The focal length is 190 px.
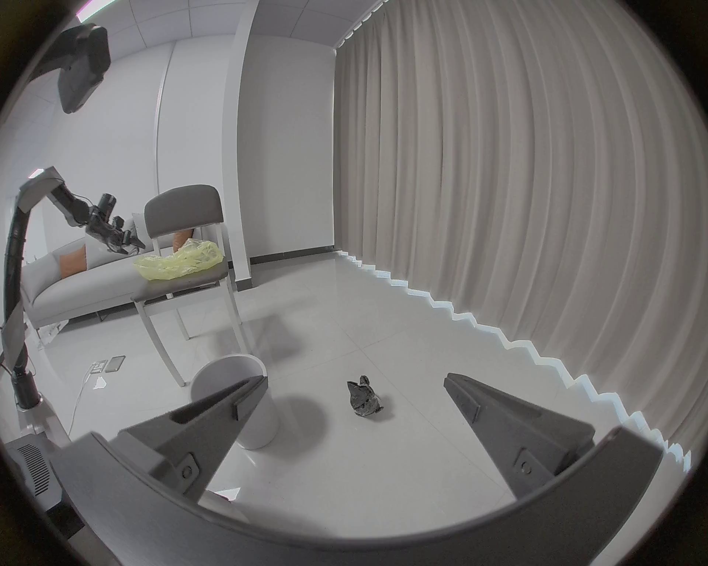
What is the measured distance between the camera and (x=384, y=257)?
1.731m

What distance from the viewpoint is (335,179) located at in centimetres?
219.3

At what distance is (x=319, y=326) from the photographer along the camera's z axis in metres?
1.055

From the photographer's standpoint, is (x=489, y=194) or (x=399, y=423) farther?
(x=489, y=194)

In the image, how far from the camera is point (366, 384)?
0.534m

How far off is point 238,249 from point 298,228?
3.283ft

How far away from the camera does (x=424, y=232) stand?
1.261 m

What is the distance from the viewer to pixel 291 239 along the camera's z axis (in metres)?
2.249

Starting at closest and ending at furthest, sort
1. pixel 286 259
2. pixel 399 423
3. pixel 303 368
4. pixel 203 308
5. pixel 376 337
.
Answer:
1. pixel 399 423
2. pixel 303 368
3. pixel 376 337
4. pixel 203 308
5. pixel 286 259

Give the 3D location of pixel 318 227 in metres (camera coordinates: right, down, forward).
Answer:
(-0.463, -0.727, 2.374)

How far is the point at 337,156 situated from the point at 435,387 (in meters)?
2.466

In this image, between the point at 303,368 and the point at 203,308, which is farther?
the point at 203,308

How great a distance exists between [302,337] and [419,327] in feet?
2.123

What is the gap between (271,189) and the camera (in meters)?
1.935

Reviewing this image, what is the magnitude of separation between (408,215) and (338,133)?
4.967 feet

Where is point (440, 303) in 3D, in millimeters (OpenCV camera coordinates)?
(607, 137, 1268)

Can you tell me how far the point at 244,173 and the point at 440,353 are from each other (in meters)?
2.388

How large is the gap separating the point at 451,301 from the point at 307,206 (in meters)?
1.915

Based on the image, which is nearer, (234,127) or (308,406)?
(308,406)

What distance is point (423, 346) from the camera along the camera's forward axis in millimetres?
890

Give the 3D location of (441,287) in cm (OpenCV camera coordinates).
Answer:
(59.0, 2.2, 123.0)

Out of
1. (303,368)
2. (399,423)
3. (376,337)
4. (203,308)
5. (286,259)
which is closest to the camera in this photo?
(399,423)

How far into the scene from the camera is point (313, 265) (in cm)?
209.5
